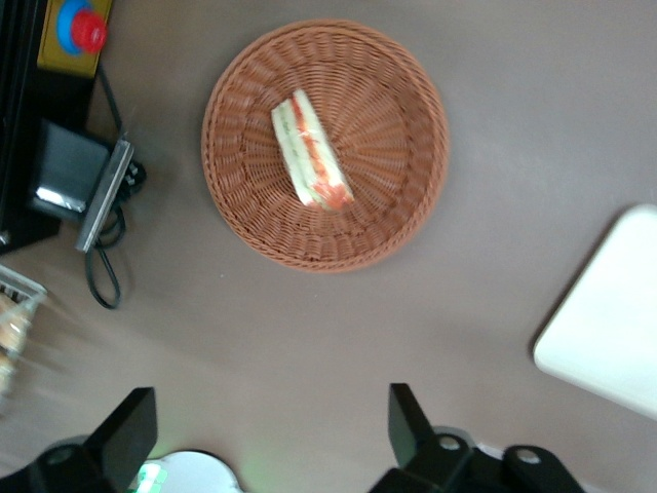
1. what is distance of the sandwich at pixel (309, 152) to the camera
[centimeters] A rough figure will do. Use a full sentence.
The depth of the sandwich at pixel (309, 152) is 43cm.
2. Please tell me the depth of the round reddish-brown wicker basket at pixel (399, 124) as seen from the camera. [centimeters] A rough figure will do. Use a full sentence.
The round reddish-brown wicker basket at pixel (399, 124) lies at roughly 50cm from the camera.
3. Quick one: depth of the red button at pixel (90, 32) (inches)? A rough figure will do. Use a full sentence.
The red button at pixel (90, 32) lies at roughly 17in from the camera.
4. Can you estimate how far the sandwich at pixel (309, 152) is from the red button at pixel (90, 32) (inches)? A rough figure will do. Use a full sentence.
The 3D distance between the red button at pixel (90, 32) and the sandwich at pixel (309, 152) comes to 11in.
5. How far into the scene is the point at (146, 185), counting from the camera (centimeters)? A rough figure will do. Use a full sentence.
From where the picture was taken, the point at (146, 185) is about 55cm away.
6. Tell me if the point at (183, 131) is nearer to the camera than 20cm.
no
